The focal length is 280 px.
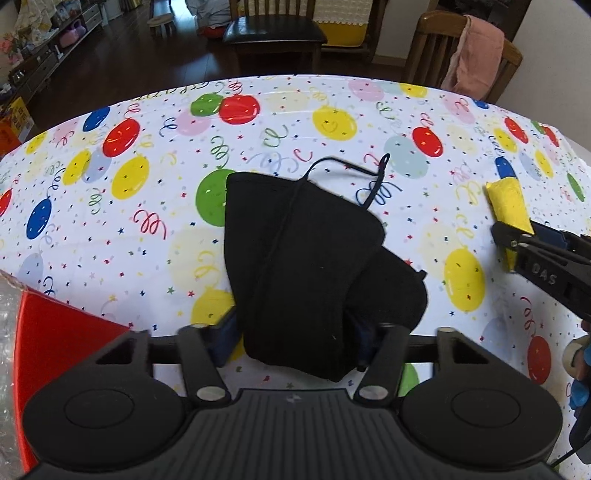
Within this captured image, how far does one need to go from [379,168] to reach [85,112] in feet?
6.601

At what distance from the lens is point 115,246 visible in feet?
0.585

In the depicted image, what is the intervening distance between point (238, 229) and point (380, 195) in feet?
0.368

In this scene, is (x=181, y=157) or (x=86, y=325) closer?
(x=86, y=325)

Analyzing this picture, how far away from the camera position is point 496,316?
0.548ft

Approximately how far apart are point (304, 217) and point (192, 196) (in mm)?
93

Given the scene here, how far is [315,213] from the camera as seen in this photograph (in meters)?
0.159

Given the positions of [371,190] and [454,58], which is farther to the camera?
[454,58]

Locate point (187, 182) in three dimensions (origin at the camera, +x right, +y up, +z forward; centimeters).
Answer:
(-8.2, 5.0, 20.2)

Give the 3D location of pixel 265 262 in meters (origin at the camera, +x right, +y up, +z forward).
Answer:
(-0.015, -0.009, 0.148)

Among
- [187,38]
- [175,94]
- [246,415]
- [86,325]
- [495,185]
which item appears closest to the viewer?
[246,415]

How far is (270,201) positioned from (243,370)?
0.103 meters

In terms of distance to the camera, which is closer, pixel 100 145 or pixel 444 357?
pixel 444 357

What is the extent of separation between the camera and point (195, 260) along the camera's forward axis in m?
0.177

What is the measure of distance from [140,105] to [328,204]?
0.799ft

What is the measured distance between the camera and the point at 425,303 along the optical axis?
160 mm

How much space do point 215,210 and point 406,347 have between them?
0.157m

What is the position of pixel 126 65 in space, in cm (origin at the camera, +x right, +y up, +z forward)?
(-131.7, 143.9, 154.6)

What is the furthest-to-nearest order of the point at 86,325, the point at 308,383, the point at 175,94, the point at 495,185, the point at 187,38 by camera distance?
1. the point at 187,38
2. the point at 175,94
3. the point at 495,185
4. the point at 308,383
5. the point at 86,325

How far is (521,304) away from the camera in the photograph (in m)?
0.171

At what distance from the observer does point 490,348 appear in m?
0.158

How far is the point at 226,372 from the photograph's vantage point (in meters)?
0.150

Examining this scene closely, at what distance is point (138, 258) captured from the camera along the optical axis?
0.176 meters
